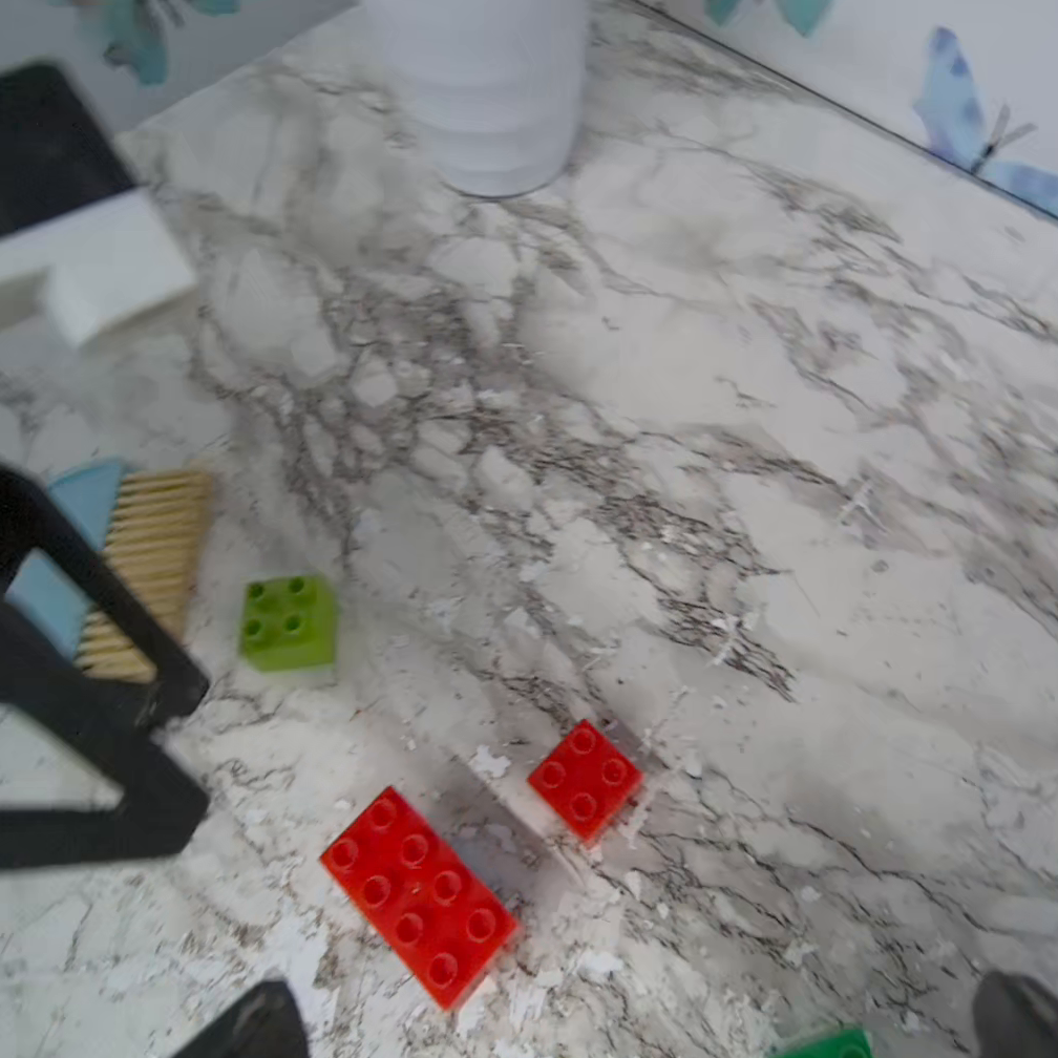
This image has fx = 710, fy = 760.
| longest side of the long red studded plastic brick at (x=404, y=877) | 6.2 cm |
